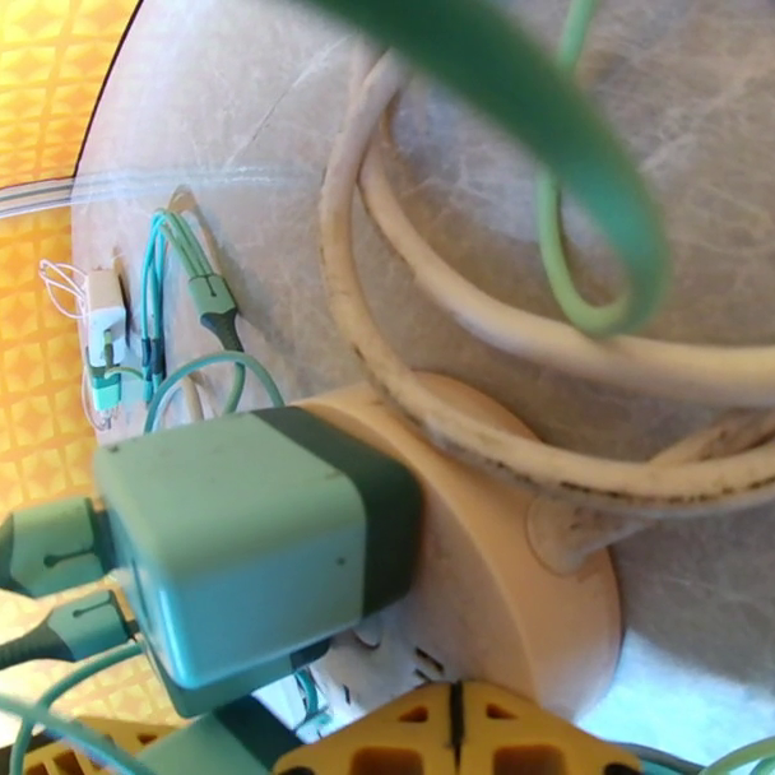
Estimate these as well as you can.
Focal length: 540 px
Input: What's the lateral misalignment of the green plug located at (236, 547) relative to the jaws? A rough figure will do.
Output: 3 cm to the left
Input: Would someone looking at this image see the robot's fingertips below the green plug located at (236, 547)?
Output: yes
